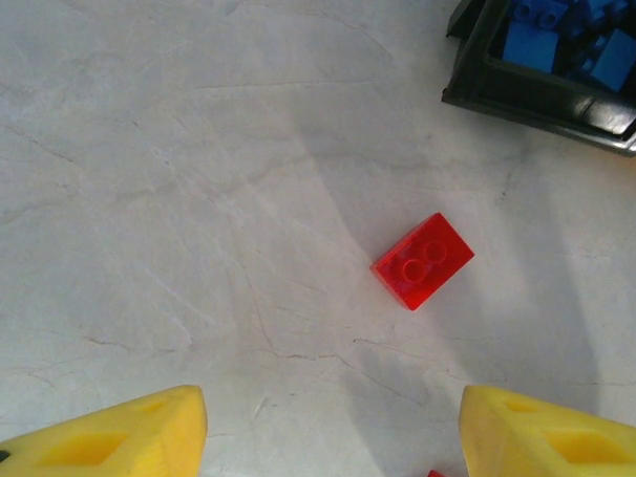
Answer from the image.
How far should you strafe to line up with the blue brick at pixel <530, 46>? 11.8 cm to the right
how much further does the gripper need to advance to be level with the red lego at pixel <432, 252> 13.6 cm
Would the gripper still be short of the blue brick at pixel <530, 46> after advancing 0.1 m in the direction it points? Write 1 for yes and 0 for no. 1
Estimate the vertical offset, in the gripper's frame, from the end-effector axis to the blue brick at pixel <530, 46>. 7.6 cm up
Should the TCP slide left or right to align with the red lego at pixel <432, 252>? right
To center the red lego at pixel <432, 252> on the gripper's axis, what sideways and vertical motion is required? 5.6 cm to the right; 2.7 cm down
